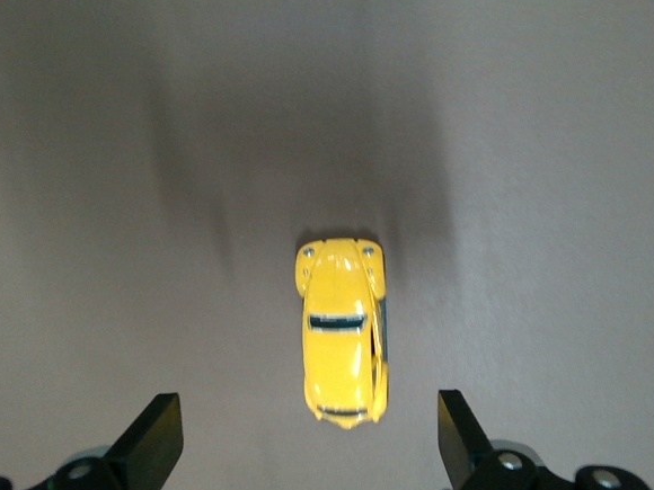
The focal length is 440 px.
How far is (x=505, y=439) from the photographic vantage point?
238 millimetres

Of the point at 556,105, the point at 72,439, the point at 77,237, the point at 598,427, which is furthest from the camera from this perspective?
the point at 72,439

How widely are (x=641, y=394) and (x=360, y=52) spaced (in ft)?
0.748

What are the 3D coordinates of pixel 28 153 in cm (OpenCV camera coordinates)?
(-17.4, -5.3, 25.7)

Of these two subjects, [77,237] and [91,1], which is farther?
[77,237]

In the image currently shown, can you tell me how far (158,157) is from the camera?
24.4 cm

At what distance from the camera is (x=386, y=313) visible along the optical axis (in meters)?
0.238

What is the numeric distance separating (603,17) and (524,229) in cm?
10.4

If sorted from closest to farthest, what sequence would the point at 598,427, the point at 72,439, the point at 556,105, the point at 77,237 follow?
the point at 556,105, the point at 598,427, the point at 77,237, the point at 72,439

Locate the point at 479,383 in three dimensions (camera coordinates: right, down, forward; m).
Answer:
(0.083, 0.075, 0.235)

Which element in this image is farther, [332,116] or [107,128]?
[107,128]

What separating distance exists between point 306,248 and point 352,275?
0.027 metres

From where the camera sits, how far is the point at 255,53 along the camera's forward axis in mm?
225

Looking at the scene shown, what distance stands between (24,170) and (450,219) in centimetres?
24.6

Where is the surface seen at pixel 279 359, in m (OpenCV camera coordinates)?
(-0.027, 0.066, 0.253)

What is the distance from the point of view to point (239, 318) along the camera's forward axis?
0.253 m

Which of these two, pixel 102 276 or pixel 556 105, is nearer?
pixel 556 105

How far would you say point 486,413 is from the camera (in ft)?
0.778

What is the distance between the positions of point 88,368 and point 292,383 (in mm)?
131

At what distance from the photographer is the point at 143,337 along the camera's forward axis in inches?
10.47

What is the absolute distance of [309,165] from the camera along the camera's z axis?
0.756 feet

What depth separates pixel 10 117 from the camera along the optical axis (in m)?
0.254

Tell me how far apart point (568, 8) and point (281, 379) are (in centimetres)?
24.2
